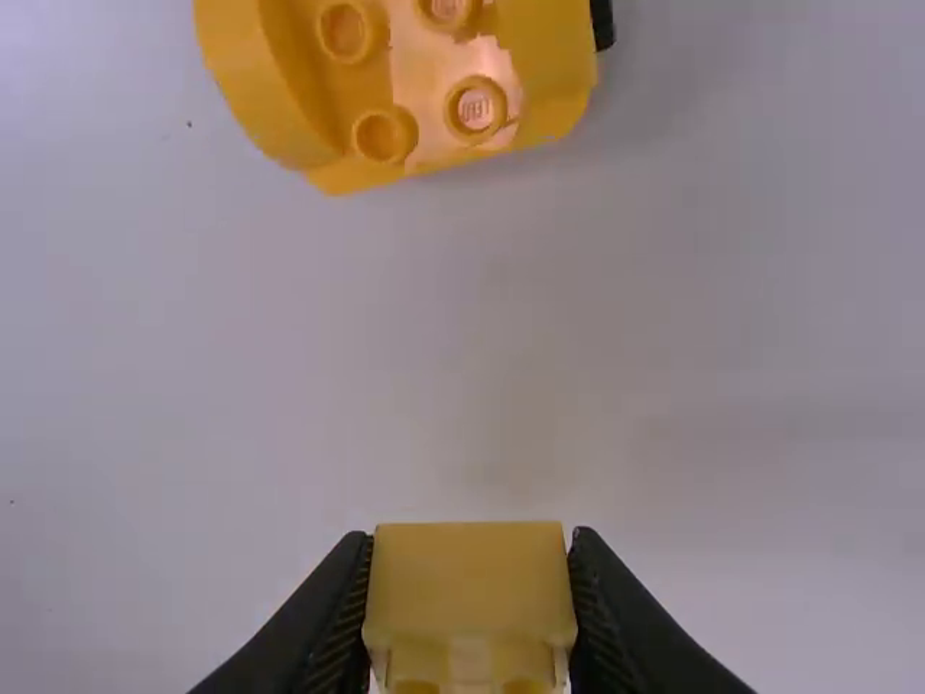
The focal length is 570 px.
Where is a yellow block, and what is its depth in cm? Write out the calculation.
Pixel: (470, 615)
Edges: (367, 607), (571, 607)
Size in the image = 571 - 367 = 204 px
Actual size ~ 3.0 cm
Distance = focal length * actual size / size in the image = 570 * 3.0 / 204 = 8.4 cm
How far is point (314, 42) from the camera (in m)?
0.087
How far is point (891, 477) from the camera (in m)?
0.129
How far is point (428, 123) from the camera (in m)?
0.091
